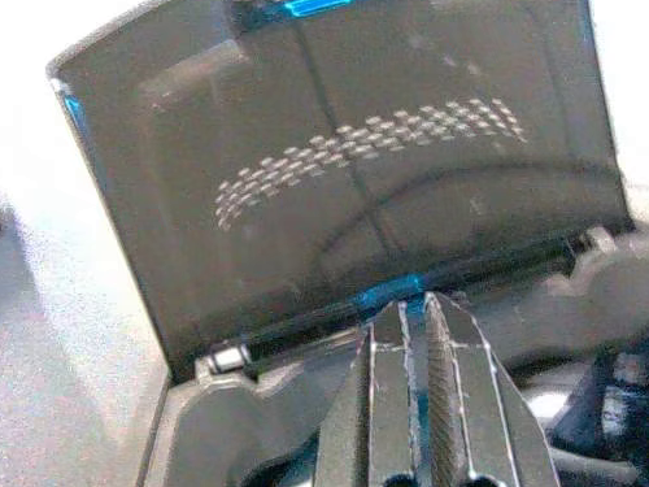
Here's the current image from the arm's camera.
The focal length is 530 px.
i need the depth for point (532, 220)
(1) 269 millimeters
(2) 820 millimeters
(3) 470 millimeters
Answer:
3
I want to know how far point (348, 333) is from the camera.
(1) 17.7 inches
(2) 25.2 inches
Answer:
1
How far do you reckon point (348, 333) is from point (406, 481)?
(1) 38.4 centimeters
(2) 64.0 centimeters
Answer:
1
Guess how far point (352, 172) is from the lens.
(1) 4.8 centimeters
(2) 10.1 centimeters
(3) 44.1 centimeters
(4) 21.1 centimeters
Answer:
3
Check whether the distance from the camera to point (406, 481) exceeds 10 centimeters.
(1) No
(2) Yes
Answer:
1
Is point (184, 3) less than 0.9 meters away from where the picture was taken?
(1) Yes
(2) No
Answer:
1
